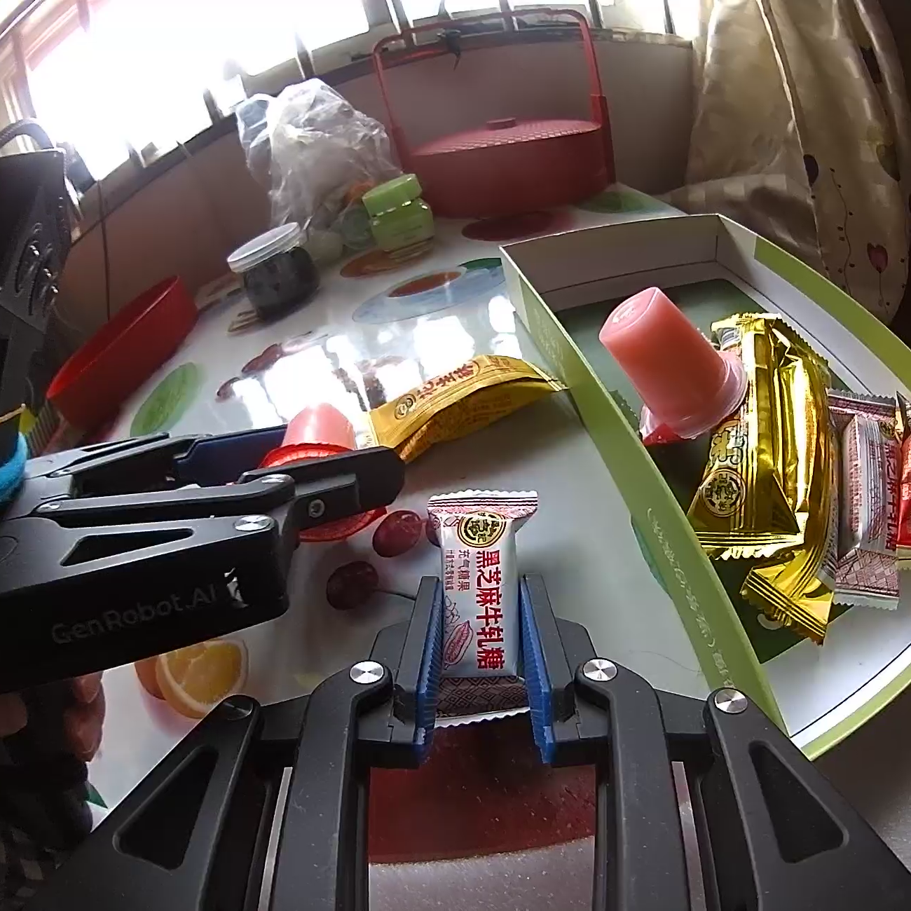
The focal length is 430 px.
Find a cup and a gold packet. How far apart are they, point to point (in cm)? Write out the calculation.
Cup: pixel (689, 384), depth ≈ 12.3 cm
Gold packet: pixel (456, 403), depth ≈ 16.3 cm
Offset across the image ≈ 7.6 cm
Depth offset = 16.3 − 12.3 = 4.0 cm
Distance = √(offset across the image² + depth offset²) = √(7.6² + 4.0²) = 8.6 cm
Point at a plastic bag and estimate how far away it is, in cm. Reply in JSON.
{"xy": [308, 144], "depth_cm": 30.4}
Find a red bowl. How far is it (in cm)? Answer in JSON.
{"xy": [148, 330], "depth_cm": 31.3}
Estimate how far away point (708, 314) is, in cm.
19.2
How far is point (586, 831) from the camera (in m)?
0.081
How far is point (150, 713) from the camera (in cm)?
12.1
